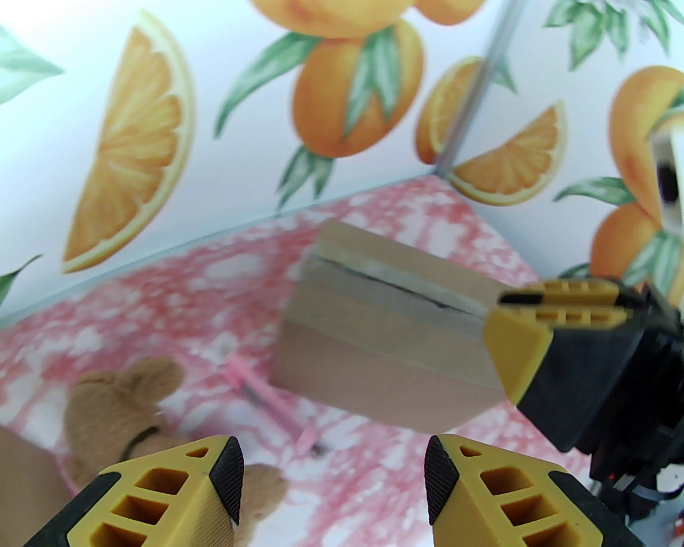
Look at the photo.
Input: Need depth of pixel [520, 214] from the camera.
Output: 70.9 cm
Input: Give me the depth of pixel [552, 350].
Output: 10.6 cm
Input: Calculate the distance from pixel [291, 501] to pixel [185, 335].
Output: 24.2 cm
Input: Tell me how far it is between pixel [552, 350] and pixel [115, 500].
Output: 13.4 cm
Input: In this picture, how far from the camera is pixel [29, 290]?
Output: 37.9 cm
